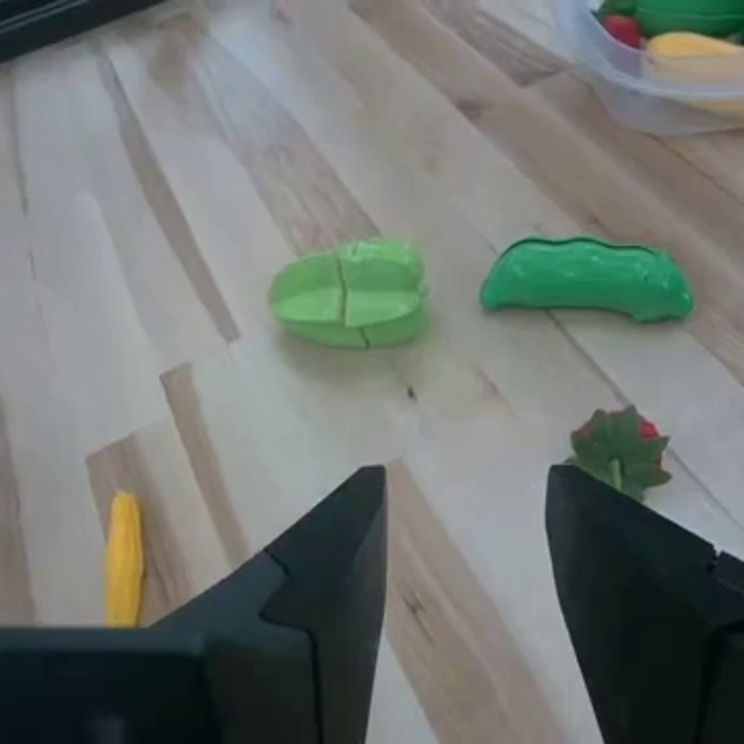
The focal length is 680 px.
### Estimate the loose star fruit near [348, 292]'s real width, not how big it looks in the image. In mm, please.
Something like 45 mm.

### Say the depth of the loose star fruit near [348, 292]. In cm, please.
Its depth is about 29.3 cm.

